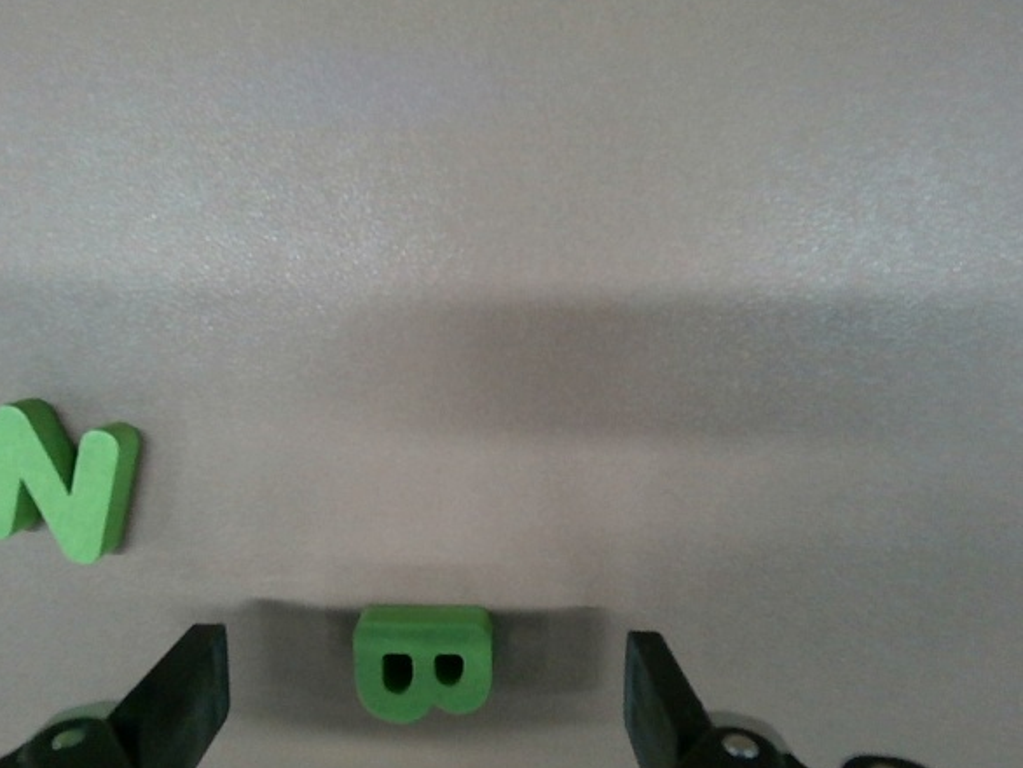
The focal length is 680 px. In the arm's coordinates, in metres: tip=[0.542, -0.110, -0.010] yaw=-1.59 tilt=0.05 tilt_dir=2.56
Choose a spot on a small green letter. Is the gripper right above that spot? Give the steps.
Small green letter: at (35, 479)
Spot straight below the gripper: (427, 662)
Error right in the image ≈ -0.084 m
Error up in the image ≈ 0.049 m
Image right, in the arm's axes = (cos(yaw), sin(yaw)) = (cos(-1.59), sin(-1.59)) = (-0.019, -1.000)
Image up, in the arm's axes = (-sin(yaw), cos(yaw)) = (1.000, -0.019)
Move = error right · image right + error up · image up = -0.084 · (-0.019, -1.000) + 0.049 · (1.000, -0.019) = (0.051, 0.083) m
Target = tip + move = (0.542, -0.110) + (0.051, 0.083) = (0.593, -0.027) m
Distance to move = √(0.051² + 0.083²) = 0.097 m
Lined up (within 0.02 m)? 0.097 ≥ 0.02, so no
